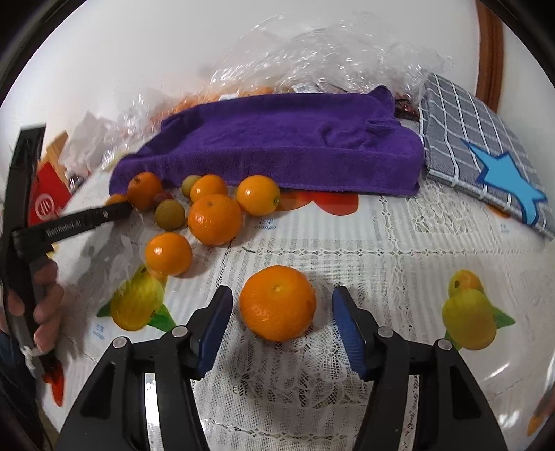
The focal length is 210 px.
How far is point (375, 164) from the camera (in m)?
0.16
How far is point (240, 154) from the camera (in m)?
0.18
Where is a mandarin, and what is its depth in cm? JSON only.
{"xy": [276, 298], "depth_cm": 9.9}
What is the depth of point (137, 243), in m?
0.17
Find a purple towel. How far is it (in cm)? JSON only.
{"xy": [307, 141], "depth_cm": 23.6}
